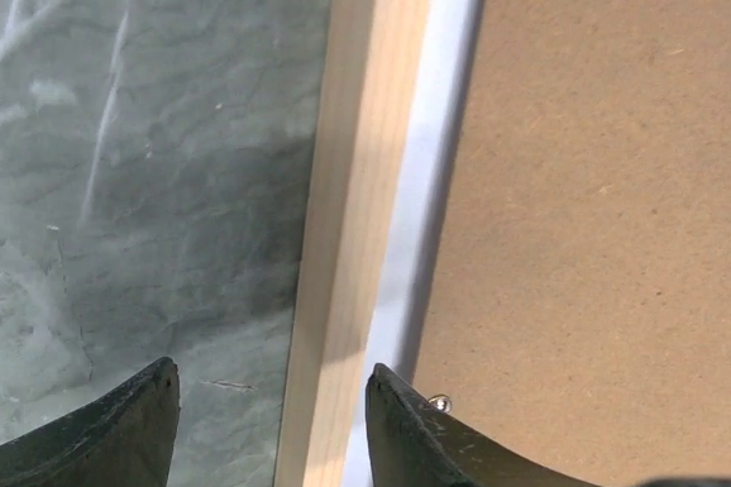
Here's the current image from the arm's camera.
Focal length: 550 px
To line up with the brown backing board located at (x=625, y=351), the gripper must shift right.
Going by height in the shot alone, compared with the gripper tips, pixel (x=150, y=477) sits lower.
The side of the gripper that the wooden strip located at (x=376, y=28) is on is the right.
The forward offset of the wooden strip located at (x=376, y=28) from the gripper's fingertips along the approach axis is 5 cm.
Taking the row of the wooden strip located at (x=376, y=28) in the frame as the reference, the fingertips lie below it.
